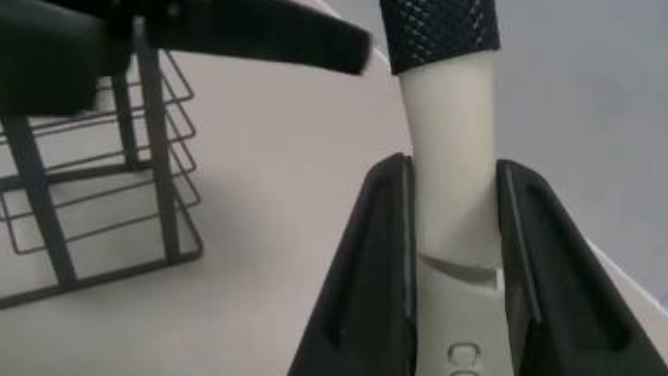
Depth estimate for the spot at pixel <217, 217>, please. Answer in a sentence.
The range from the camera to the spot at pixel <217, 217> is 52.2 cm.
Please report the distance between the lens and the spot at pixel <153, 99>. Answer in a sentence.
The distance from the camera to the spot at pixel <153, 99> is 34.9 cm.
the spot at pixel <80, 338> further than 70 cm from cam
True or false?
False.
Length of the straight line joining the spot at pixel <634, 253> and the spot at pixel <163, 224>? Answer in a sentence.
The 3D distance between the spot at pixel <634, 253> and the spot at pixel <163, 224> comes to 44.0 cm.
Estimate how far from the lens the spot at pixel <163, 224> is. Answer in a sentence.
The spot at pixel <163, 224> has a depth from the camera of 43.0 cm.
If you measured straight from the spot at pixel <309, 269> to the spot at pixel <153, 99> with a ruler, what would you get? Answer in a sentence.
Measured in 3D, the distance from the spot at pixel <309, 269> to the spot at pixel <153, 99> is 21.4 cm.
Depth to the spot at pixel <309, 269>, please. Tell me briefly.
The spot at pixel <309, 269> sits 50.3 cm from the camera.
